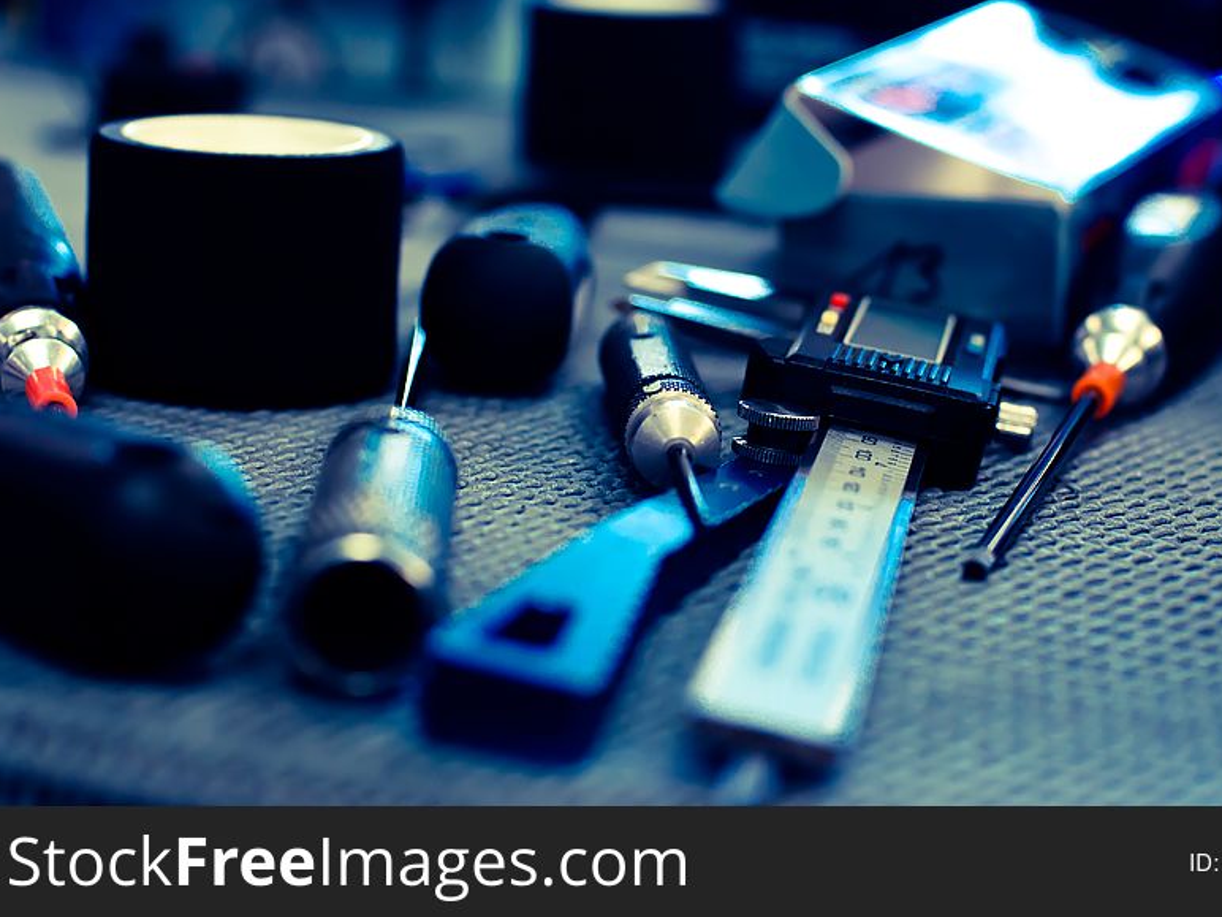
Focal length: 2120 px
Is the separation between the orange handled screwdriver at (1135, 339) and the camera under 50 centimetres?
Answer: Yes.
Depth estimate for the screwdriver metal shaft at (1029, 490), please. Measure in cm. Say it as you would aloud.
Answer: Thirty-two centimetres.
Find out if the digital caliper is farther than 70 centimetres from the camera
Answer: No.
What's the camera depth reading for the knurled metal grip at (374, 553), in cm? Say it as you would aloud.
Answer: Twenty-five centimetres.
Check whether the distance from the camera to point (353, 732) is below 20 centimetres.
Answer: No.
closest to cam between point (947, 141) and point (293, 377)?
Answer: Point (293, 377).
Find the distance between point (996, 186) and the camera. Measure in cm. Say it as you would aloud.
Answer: Thirty-seven centimetres.
